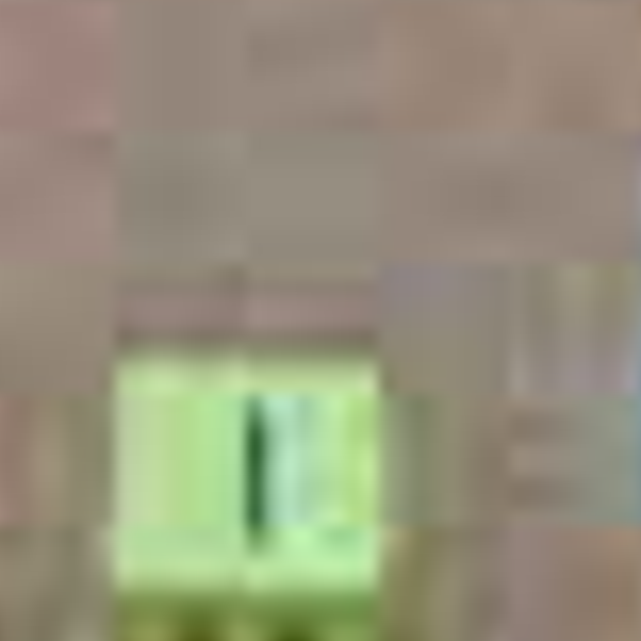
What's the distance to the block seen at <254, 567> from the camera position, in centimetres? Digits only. 20.5
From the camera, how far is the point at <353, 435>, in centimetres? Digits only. 21.7
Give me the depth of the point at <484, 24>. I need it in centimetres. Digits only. 32.2
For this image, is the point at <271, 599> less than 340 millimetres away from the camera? yes
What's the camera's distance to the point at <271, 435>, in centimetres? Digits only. 21.7
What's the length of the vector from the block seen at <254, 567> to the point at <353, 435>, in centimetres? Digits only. 2.3
